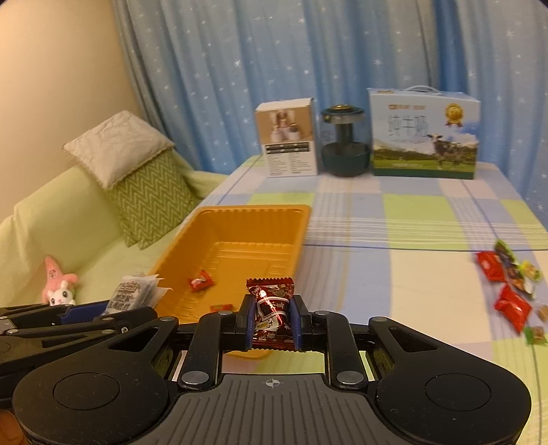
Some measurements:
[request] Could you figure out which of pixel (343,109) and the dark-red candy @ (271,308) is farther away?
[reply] pixel (343,109)
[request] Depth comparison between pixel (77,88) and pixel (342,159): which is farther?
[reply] pixel (77,88)
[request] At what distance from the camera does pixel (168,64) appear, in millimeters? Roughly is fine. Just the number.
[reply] 1138
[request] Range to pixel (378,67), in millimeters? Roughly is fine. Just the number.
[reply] 717
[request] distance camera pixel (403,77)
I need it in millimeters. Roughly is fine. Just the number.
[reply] 586
